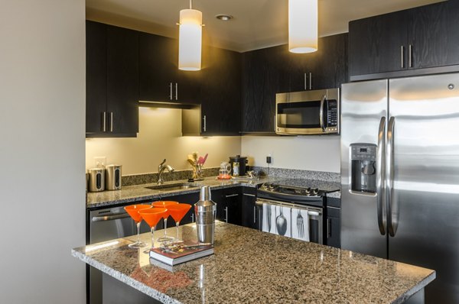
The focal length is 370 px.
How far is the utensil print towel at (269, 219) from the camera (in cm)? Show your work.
Opposite edges: (269, 203), (268, 232)
Physical size ≈ 28.6 cm
Apparent size = √((269 − 268)² + (232 − 203)²) = 29 px
Depth = focal length × physical size / apparent size = 370 × 28.6 / 29 = 364.9 cm
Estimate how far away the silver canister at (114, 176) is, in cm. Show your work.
Opposite edges: (113, 164), (113, 190)
Physical size ≈ 23.9 cm
Apparent size = 190 − 164 = 26 px
Depth = focal length × physical size / apparent size = 370 × 23.9 / 26 = 340.1 cm
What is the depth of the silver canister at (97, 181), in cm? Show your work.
Opposite edges: (96, 167), (96, 192)
Physical size ≈ 21.5 cm
Apparent size = 192 − 167 = 25 px
Depth = focal length × physical size / apparent size = 370 × 21.5 / 25 = 318.2 cm
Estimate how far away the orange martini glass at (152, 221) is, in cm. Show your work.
Opposite edges: (151, 207), (151, 247)
Physical size ≈ 17.8 cm
Apparent size = 247 − 207 = 40 px
Depth = focal length × physical size / apparent size = 370 × 17.8 / 40 = 164.7 cm
